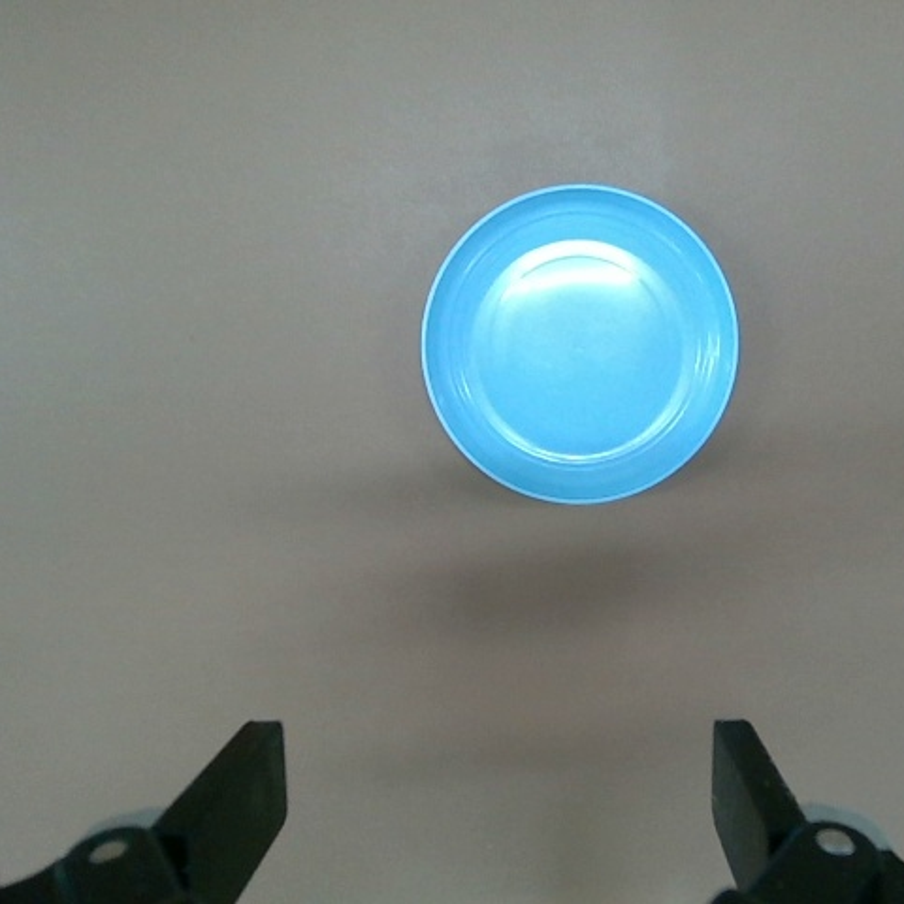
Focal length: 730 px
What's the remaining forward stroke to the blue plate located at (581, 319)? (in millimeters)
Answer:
Approx. 319 mm
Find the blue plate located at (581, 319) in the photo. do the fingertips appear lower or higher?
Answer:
Lower
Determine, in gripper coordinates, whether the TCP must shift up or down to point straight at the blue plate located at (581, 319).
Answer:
Up
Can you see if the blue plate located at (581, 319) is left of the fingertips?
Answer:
No
